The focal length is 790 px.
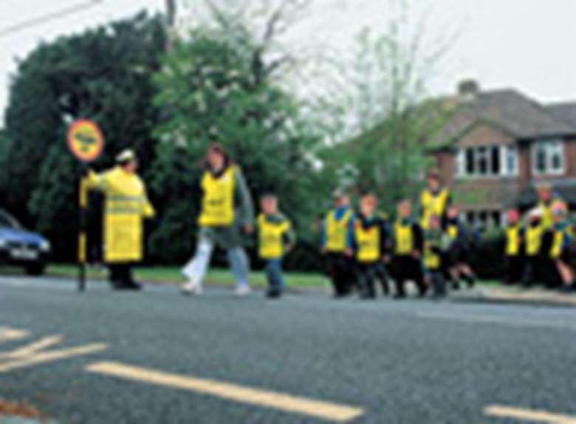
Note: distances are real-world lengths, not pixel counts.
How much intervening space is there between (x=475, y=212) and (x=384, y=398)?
35911 mm

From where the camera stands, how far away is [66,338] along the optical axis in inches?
237

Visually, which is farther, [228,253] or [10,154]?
[10,154]

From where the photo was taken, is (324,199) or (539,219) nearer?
(539,219)

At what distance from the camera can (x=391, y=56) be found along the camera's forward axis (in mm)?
24609

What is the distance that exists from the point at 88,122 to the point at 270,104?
40.9ft

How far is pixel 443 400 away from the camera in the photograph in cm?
397

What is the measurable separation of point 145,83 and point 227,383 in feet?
87.9

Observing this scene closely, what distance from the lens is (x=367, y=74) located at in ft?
81.5

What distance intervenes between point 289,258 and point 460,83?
21838mm

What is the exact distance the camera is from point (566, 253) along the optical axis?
13.3m

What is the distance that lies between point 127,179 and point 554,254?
7.42 meters

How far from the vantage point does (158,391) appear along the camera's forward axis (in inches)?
169

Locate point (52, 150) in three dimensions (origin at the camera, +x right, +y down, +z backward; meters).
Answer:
(-9.36, -2.45, -31.16)

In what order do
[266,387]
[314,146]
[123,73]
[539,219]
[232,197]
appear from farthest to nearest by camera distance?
1. [123,73]
2. [314,146]
3. [539,219]
4. [232,197]
5. [266,387]

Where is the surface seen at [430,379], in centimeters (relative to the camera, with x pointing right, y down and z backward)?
(81, 95, -445)

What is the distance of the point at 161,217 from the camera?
27172 mm

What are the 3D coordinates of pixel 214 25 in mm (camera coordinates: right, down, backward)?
(-2356, -5979, -25188)

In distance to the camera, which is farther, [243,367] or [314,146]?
[314,146]

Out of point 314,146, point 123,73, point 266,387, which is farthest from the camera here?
point 123,73

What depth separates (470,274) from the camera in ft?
49.6

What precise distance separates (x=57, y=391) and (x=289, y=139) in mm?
19267

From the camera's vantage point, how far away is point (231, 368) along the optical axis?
484 cm
